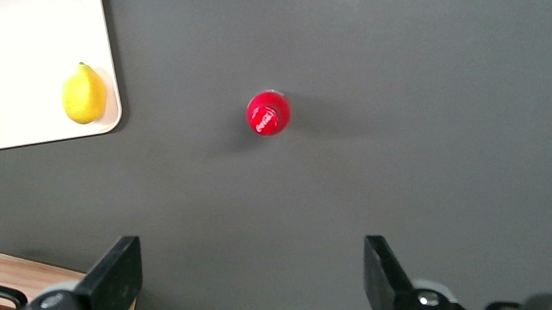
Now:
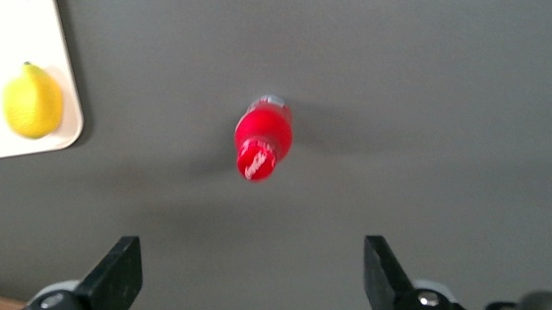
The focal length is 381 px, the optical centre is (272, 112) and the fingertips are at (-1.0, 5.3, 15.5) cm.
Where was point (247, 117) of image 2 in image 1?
[253, 104]
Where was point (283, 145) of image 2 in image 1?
[282, 124]
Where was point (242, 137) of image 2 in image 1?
[248, 119]
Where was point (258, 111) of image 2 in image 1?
[262, 99]
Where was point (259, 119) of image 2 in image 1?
[262, 105]
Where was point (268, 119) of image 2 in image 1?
[270, 104]
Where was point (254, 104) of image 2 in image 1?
[259, 94]
